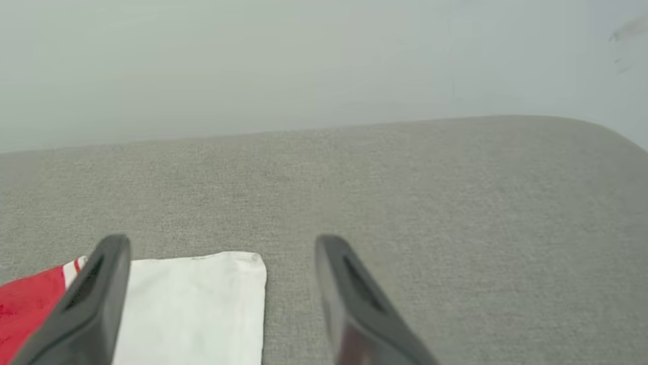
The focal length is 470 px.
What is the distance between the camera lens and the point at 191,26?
576mm

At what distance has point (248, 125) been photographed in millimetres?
657

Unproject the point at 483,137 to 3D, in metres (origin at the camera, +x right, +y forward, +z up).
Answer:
(0.145, 0.485, 0.041)

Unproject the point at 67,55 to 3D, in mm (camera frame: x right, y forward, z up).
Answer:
(-330, 569, 170)

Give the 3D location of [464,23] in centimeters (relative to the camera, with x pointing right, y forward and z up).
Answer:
(16.4, 63.1, 19.0)

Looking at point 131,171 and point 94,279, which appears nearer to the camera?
point 94,279

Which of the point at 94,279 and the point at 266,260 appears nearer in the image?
the point at 94,279

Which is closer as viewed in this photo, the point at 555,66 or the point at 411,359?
the point at 411,359

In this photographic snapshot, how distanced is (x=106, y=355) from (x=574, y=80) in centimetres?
72.7

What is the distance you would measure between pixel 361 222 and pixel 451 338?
108 millimetres

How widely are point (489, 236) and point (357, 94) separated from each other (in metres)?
0.346

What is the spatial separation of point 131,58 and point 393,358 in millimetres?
600

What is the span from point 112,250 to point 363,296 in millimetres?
53

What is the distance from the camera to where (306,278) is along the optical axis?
0.311 meters

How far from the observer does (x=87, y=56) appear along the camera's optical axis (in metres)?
0.573

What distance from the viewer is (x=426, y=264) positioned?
12.99 inches

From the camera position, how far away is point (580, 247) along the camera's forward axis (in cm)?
35.5

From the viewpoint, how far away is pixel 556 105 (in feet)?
2.324

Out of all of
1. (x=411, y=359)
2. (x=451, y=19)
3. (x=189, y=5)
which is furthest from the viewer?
(x=451, y=19)

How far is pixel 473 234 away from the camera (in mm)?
358

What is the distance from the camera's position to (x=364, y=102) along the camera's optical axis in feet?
2.187

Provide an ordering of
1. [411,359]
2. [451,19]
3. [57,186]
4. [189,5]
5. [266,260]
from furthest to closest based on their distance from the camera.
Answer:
[451,19], [189,5], [57,186], [266,260], [411,359]

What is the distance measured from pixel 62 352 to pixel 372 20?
59.4cm
